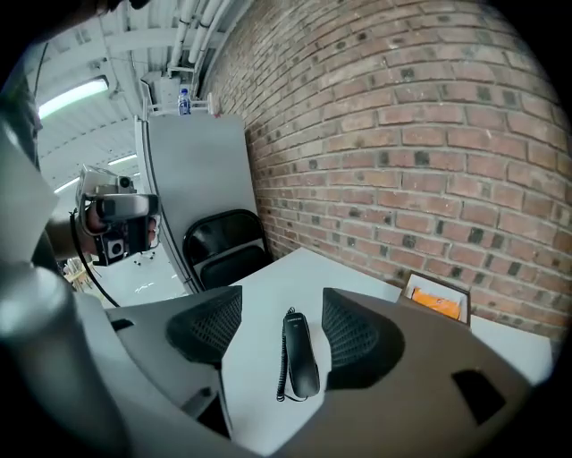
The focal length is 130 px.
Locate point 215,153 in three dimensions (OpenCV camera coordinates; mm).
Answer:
(-348, -362, 601)

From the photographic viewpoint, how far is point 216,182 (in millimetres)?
638

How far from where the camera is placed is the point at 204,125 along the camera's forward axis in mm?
526

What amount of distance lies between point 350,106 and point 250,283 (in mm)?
722

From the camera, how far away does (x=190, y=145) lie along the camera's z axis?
515mm

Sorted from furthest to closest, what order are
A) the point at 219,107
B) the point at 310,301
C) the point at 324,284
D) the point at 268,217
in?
the point at 219,107 → the point at 268,217 → the point at 324,284 → the point at 310,301

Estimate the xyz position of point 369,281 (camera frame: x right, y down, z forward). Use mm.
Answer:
(314, 210, 424)

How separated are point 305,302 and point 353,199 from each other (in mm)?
381

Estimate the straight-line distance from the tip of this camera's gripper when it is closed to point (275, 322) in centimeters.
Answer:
33.7

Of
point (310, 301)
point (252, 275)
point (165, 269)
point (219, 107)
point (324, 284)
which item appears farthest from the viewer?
point (165, 269)

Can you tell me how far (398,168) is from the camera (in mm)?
291

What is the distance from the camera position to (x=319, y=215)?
1.858 ft

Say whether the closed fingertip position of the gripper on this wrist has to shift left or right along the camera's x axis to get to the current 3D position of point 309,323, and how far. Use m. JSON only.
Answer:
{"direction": "right", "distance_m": 0.080}

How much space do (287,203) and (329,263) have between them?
1.197ft

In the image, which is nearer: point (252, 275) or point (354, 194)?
point (354, 194)

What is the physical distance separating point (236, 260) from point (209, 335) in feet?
2.373

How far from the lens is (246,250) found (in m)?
0.778

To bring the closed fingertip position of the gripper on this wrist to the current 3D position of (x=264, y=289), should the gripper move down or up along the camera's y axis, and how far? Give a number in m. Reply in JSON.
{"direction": "down", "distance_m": 0.192}

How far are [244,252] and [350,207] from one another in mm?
613

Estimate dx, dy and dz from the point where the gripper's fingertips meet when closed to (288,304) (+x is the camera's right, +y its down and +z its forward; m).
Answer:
(0.021, 0.210, 0.294)

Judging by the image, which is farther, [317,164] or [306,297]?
[317,164]

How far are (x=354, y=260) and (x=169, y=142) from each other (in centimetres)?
96.5

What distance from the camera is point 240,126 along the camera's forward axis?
645 mm

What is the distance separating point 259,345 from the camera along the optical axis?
281 millimetres

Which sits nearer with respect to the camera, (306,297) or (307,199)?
(306,297)

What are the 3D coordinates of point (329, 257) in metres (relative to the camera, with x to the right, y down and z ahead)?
(0.209, 0.153, 0.593)

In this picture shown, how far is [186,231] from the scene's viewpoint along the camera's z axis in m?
0.586
